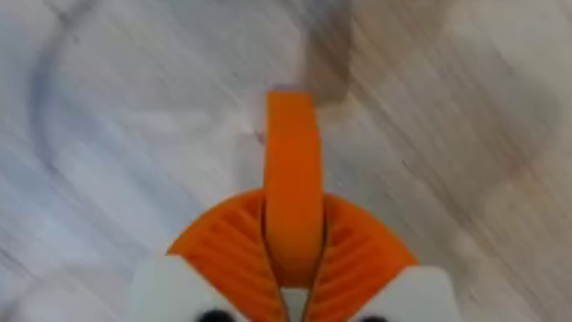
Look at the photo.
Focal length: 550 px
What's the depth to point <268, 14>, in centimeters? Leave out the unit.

24.2

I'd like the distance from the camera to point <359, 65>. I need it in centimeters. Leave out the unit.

25.0

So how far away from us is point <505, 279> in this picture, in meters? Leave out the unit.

0.297

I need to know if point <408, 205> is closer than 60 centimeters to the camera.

yep

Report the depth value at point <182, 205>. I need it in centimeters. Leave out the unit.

28.1

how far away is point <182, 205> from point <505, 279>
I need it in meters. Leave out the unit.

0.177

